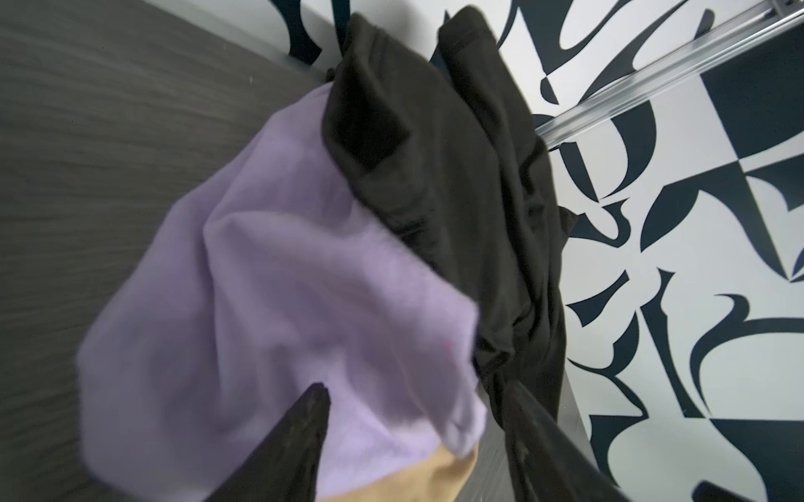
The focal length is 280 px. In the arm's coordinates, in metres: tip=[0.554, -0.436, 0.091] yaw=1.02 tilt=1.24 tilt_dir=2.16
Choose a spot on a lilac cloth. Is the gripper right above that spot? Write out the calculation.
Lilac cloth: pixel (274, 295)
Going straight down, the gripper lands at: (348, 407)
Offset right in the image: about -0.042 m
Offset up in the image: about 0.030 m
Image right, in the arm's axes = (cos(yaw), sin(yaw)) = (cos(1.02), sin(1.02)) = (0.523, 0.852)
Image up, in the arm's axes = (-sin(yaw), cos(yaw)) = (-0.852, 0.523)
Move = offset right * image right + offset up * image up = -0.042 * (0.523, 0.852) + 0.030 * (-0.852, 0.523) = (-0.048, -0.020) m
New position = tip + move = (0.554, -0.436) + (-0.048, -0.020) = (0.506, -0.456) m
Distance to move = sqrt((-0.048)^2 + (-0.020)^2) = 0.052 m
Lined up (within 0.02 m)? 0.052 >= 0.02, so no
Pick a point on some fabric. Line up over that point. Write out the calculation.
Fabric: pixel (487, 206)
Going straight down, the gripper lands at: (348, 407)
Offset right in the image: about 0.024 m
Offset up in the image: about 0.078 m
Image right, in the arm's axes = (cos(yaw), sin(yaw)) = (cos(1.02), sin(1.02)) = (0.523, 0.852)
Image up, in the arm's axes = (-sin(yaw), cos(yaw)) = (-0.852, 0.523)
Move = offset right * image right + offset up * image up = 0.024 * (0.523, 0.852) + 0.078 * (-0.852, 0.523) = (-0.054, 0.061) m
New position = tip + move = (0.554, -0.436) + (-0.054, 0.061) = (0.500, -0.375) m
Distance to move = sqrt((-0.054)^2 + 0.061^2) = 0.081 m
Lined up before moving (within 0.02 m)? 0.081 >= 0.02, so no
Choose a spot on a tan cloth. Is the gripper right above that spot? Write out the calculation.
Tan cloth: pixel (434, 480)
Going straight down, the gripper lands at: (348, 407)
Offset right in the image: about 0.080 m
Offset up in the image: about -0.029 m
Image right, in the arm's axes = (cos(yaw), sin(yaw)) = (cos(1.02), sin(1.02)) = (0.523, 0.852)
Image up, in the arm's axes = (-sin(yaw), cos(yaw)) = (-0.852, 0.523)
Move = offset right * image right + offset up * image up = 0.080 * (0.523, 0.852) + (-0.029) * (-0.852, 0.523) = (0.067, 0.053) m
New position = tip + move = (0.554, -0.436) + (0.067, 0.053) = (0.621, -0.383) m
Distance to move = sqrt(0.067^2 + 0.053^2) = 0.085 m
Lined up (within 0.02 m)? 0.085 >= 0.02, so no
